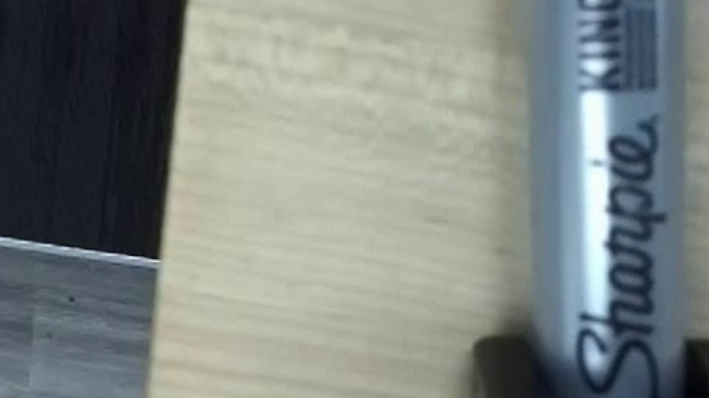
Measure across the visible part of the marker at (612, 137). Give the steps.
True size: about 1.9 cm
Edge pixels: (530, 137), (682, 137)
Apparent size = 682 - 530 = 152 px
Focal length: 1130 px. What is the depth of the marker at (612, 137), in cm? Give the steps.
Depth = focal length * true size / apparent size = 1130 * 1.9 / 152 = 14.1 cm
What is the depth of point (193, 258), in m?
0.17
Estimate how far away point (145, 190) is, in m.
0.99
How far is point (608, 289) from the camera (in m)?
0.15
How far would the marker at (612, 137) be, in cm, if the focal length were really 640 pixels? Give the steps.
Depth = focal length * true size / apparent size = 640 * 1.9 / 152 = 8.0 cm
